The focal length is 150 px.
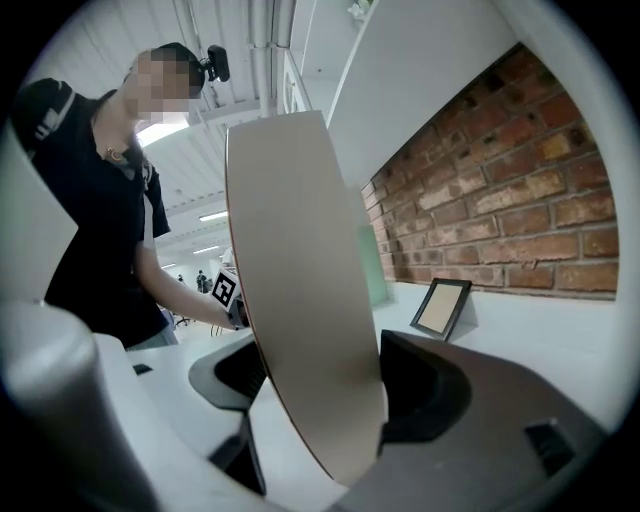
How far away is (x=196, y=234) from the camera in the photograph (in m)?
3.952

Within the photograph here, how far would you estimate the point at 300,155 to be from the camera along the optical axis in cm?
8.8

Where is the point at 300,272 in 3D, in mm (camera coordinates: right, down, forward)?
(-13, 8, 83)

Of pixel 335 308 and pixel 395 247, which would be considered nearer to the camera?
pixel 335 308

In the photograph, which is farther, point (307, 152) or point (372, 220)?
point (372, 220)

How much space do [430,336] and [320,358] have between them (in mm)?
330

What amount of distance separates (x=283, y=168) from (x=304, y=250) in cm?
5.5

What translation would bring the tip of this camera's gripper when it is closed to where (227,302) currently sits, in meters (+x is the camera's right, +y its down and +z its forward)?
(-0.172, 0.030, 0.141)

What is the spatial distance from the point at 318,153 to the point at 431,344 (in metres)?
0.137

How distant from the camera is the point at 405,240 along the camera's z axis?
0.541 meters

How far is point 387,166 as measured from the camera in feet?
1.693

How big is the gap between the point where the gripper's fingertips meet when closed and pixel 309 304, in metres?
0.036

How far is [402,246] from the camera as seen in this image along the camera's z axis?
0.565m

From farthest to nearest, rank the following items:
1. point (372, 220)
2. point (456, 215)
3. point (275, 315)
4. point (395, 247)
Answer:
point (372, 220) > point (395, 247) > point (456, 215) > point (275, 315)

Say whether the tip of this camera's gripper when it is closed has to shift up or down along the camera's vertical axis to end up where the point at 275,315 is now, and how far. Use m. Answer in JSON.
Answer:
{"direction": "up", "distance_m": 0.020}

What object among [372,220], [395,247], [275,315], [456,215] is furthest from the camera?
[372,220]

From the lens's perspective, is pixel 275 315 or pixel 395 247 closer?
pixel 275 315

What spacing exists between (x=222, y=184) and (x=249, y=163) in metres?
3.653

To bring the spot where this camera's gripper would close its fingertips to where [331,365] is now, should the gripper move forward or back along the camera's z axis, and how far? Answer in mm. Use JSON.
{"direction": "back", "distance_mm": 25}

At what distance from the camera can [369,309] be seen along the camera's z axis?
88 millimetres

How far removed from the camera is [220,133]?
1.483 metres

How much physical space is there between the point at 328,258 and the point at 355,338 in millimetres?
51

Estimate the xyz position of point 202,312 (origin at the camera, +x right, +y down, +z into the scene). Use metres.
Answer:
(-0.275, 0.125, 0.278)

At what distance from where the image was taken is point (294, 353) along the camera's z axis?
0.259 feet

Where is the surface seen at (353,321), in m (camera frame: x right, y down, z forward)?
(0.018, 0.038, 0.085)

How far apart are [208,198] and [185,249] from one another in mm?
2758

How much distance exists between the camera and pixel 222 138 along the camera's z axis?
158.3cm
